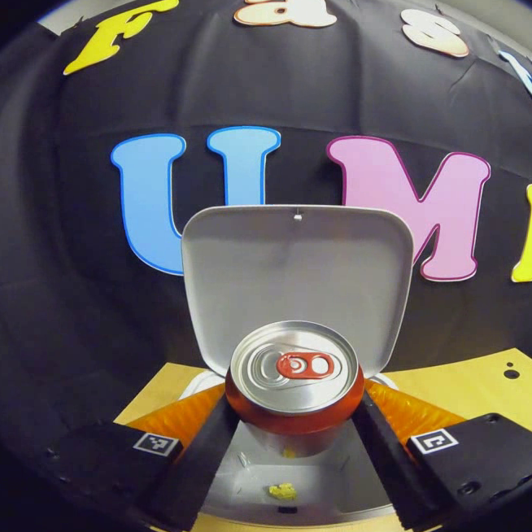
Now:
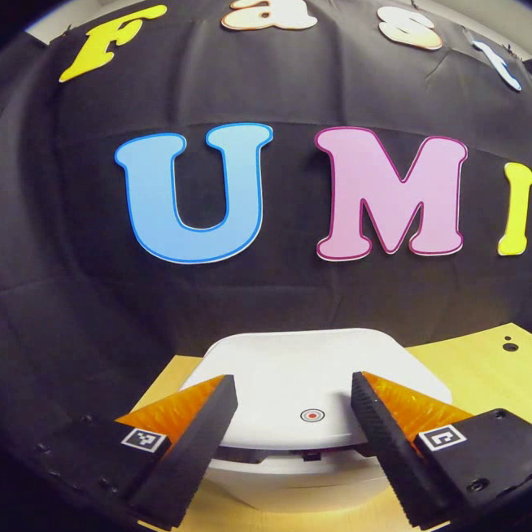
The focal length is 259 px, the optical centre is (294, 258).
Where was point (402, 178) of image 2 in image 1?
[419, 196]
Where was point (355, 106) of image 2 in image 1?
[373, 115]
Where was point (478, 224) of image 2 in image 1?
[494, 249]
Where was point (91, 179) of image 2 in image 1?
[87, 178]
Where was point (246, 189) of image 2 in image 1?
[248, 199]
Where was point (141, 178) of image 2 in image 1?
[136, 180]
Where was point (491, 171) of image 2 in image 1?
[513, 192]
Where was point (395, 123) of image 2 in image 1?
[416, 135]
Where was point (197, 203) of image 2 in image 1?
[194, 210]
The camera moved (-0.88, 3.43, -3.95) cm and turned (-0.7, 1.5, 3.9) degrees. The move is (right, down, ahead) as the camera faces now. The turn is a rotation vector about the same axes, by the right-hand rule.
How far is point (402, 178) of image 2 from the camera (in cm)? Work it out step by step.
In image 1: (419, 196)
Lens distortion: too large to triangulate
Estimated depth ≈ 49.5 cm
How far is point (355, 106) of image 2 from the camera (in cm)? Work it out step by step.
In image 1: (373, 115)
Lens distortion: too large to triangulate
Estimated depth ≈ 43.9 cm
